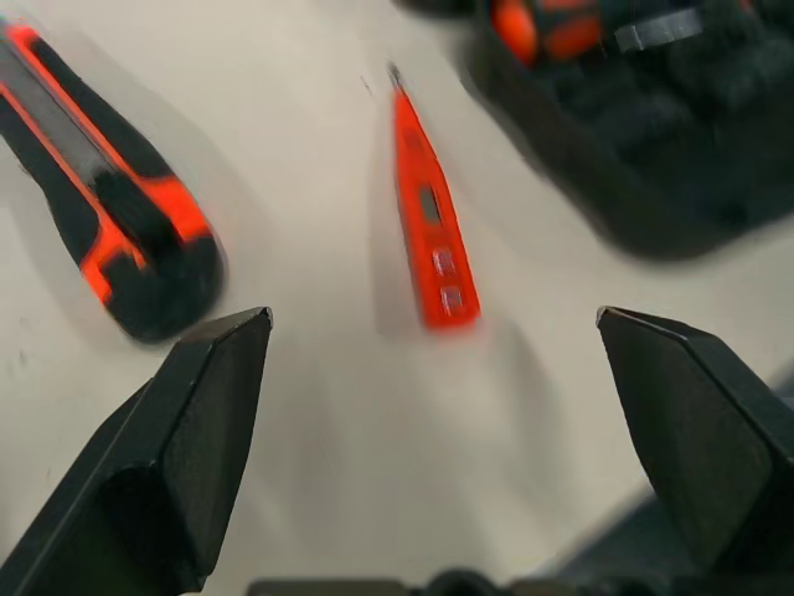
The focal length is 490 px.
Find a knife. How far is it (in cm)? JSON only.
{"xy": [112, 236], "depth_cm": 14.1}
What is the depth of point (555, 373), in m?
0.148
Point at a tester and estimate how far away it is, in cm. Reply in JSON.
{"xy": [428, 217], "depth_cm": 16.0}
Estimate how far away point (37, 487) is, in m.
0.122
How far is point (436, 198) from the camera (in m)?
0.164
